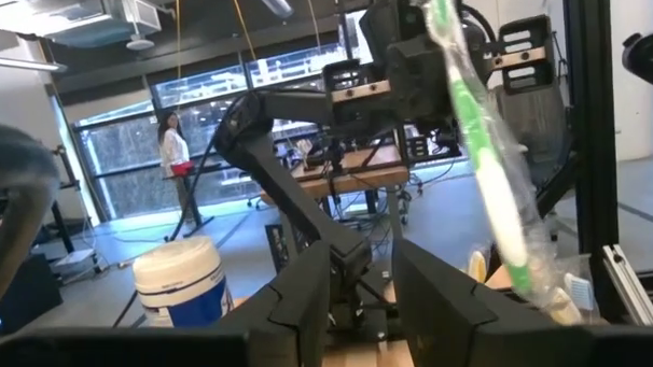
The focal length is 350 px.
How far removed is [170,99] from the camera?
4852mm

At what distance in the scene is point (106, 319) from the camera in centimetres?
266.4

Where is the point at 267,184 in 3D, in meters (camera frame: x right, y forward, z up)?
(-0.091, 0.544, -0.002)

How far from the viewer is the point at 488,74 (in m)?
0.28

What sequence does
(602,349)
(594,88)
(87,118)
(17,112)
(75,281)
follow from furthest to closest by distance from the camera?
(87,118) > (17,112) > (75,281) > (594,88) > (602,349)

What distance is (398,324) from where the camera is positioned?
52.1cm

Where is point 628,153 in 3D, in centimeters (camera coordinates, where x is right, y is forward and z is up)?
(326.9, 368.4, 32.6)

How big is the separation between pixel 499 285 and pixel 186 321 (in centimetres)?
48.1

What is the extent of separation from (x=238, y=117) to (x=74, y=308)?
3380 mm

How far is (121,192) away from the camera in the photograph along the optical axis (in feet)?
16.93

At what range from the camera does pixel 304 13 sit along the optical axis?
4.35 m

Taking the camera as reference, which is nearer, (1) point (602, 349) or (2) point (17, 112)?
(1) point (602, 349)

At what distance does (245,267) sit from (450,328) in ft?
10.46

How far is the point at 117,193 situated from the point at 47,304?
96.05 inches

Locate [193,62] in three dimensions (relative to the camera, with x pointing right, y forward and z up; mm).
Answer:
(-1784, 4698, 1617)

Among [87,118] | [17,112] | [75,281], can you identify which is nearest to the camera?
[75,281]

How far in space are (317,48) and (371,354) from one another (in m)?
4.38

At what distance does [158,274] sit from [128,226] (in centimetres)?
538.6

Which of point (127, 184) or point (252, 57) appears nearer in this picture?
point (252, 57)

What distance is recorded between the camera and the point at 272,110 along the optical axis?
50.2cm

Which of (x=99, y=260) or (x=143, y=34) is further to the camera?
(x=143, y=34)

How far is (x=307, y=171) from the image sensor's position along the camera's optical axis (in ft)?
6.82

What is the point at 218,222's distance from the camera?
4657mm
